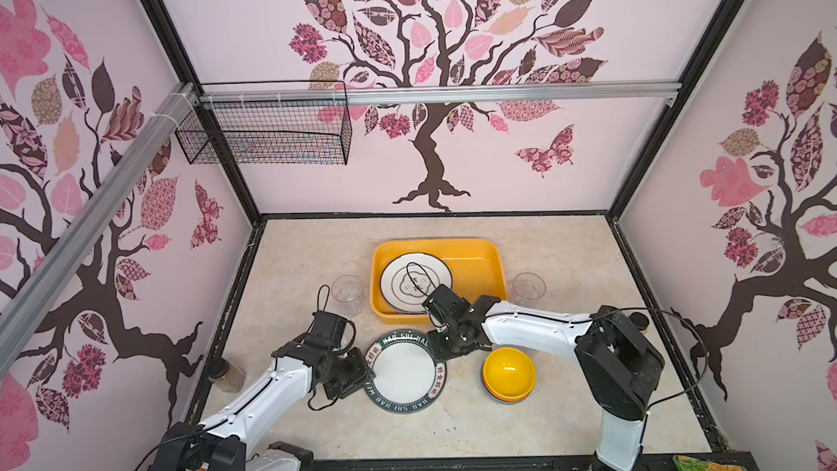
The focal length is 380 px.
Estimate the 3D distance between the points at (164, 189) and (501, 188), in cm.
91.7
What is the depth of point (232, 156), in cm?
108.0
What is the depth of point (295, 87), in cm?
94.5
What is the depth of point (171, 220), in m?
0.855
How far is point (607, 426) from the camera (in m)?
0.587
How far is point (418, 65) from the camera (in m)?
0.910
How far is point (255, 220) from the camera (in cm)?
124.8
